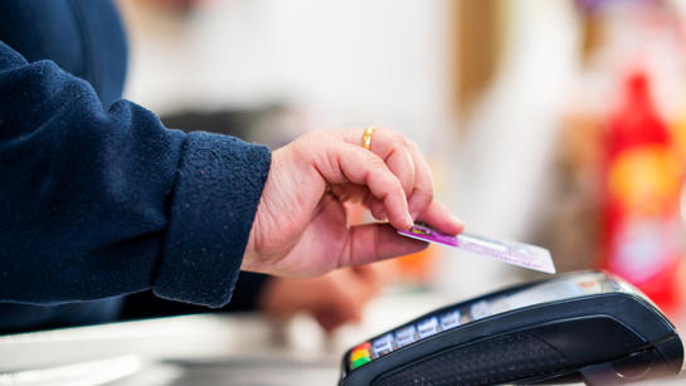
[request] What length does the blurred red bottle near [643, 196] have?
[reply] approx. 23.1cm
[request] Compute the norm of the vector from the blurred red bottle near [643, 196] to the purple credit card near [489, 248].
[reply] approx. 45.5cm
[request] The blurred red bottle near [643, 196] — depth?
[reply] approx. 92.1cm
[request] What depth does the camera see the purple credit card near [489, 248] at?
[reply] approx. 51.8cm
